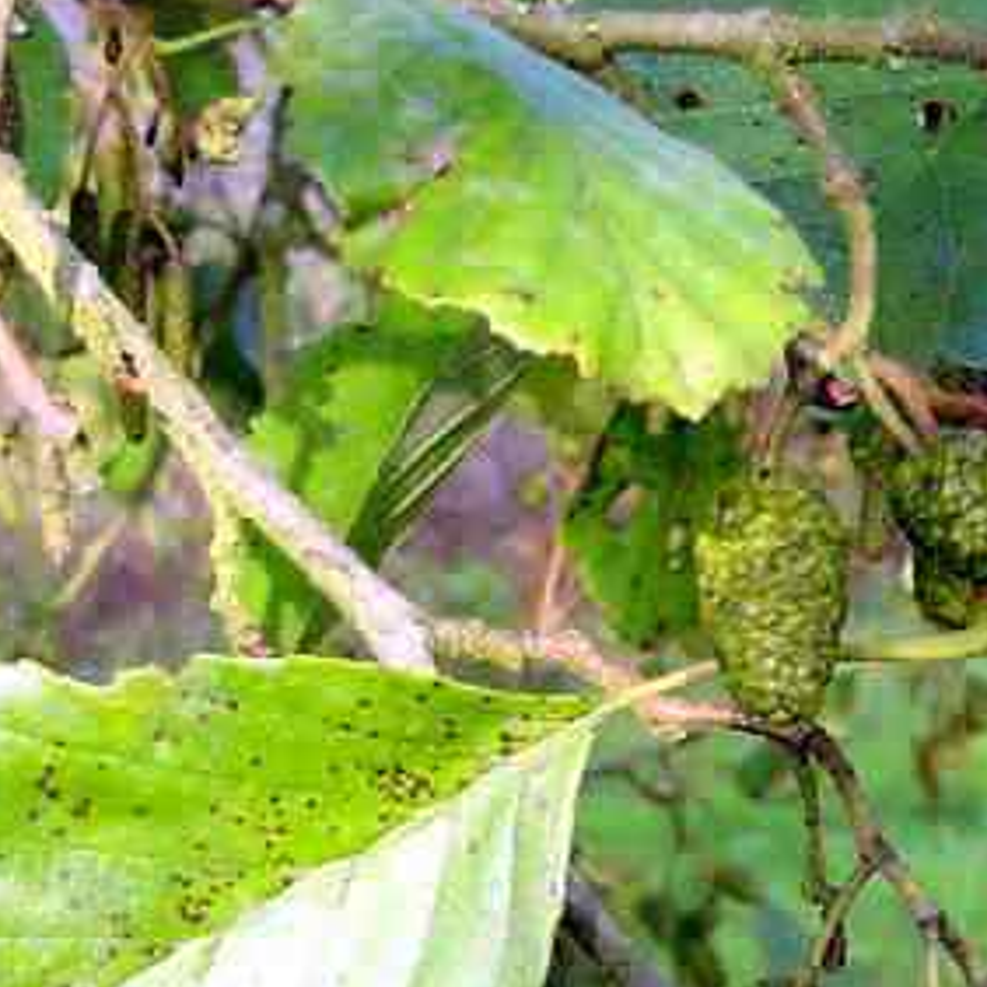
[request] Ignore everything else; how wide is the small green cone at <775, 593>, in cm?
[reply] Close to 1.1 centimeters.
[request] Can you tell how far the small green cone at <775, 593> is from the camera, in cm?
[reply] Approximately 29.8 centimeters.
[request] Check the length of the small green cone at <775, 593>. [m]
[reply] Looks like 0.020 meters.
